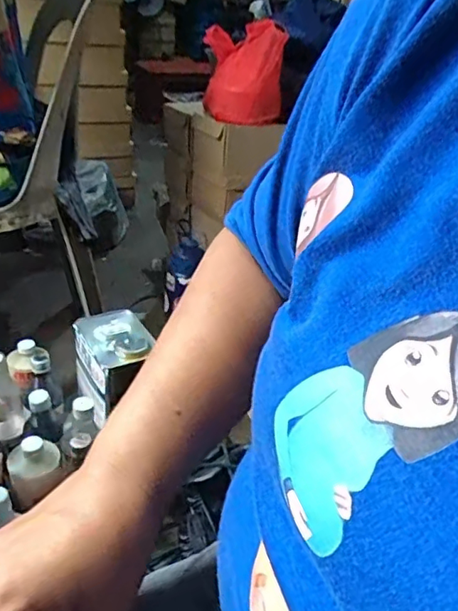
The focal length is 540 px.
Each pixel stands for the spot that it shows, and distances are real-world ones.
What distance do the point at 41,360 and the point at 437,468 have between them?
2.773ft

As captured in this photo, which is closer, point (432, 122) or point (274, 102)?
point (432, 122)

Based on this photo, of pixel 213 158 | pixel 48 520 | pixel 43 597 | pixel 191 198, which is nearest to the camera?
pixel 43 597

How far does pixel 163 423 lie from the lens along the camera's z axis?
0.962 ft

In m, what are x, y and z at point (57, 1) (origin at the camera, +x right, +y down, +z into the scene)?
(-0.353, -0.627, 1.115)

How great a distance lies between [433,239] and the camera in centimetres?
17.9

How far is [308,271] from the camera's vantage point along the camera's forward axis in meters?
0.209

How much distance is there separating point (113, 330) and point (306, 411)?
0.786m

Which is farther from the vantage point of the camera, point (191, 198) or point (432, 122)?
point (191, 198)

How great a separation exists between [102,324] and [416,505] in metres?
0.835

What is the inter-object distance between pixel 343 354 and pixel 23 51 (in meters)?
1.247

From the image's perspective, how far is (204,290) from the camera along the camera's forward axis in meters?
0.342

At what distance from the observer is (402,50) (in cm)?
19.0

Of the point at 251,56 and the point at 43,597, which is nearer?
the point at 43,597

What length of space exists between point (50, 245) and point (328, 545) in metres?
1.546

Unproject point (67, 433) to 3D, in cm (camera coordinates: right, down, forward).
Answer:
(-26.0, 20.5, 86.0)

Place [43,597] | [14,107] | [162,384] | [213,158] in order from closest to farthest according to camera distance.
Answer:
1. [43,597]
2. [162,384]
3. [14,107]
4. [213,158]

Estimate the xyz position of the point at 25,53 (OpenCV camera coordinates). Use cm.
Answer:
(-44.9, -55.7, 119.2)

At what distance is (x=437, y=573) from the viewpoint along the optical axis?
13.4cm

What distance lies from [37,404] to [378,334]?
0.740 meters

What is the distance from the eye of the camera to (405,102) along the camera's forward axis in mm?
198

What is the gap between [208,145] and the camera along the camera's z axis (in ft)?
3.737

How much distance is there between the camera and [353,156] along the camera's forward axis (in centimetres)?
21.5
